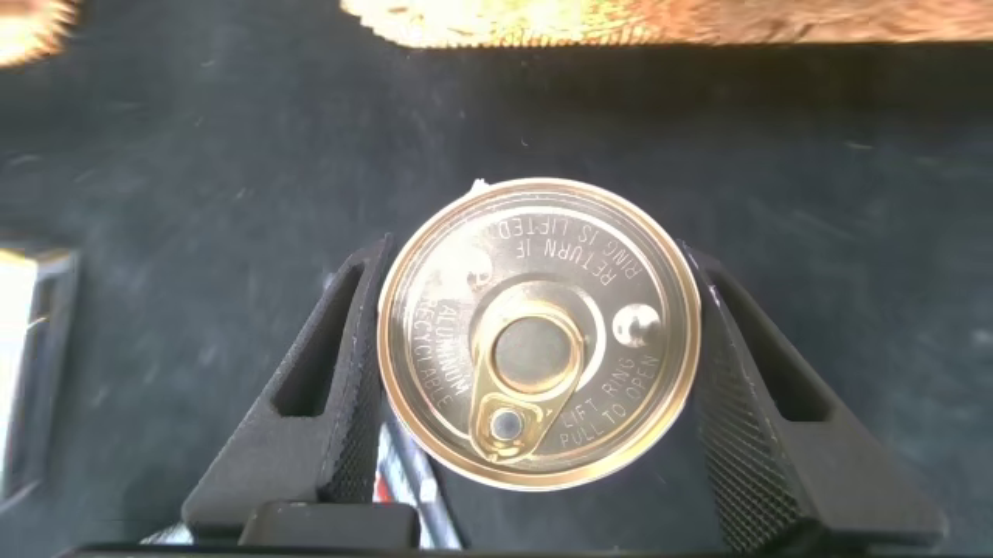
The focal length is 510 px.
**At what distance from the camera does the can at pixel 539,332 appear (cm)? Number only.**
11.1

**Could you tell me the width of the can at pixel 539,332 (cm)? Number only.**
7.2

